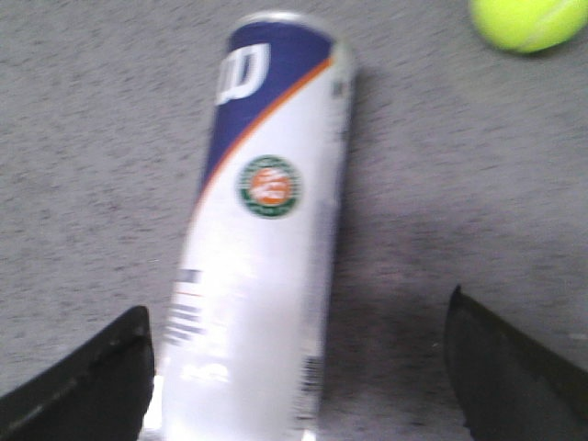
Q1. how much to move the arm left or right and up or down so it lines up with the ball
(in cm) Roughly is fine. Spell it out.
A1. Thirteen centimetres to the right, eight centimetres up

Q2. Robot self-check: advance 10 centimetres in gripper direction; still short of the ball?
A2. Yes

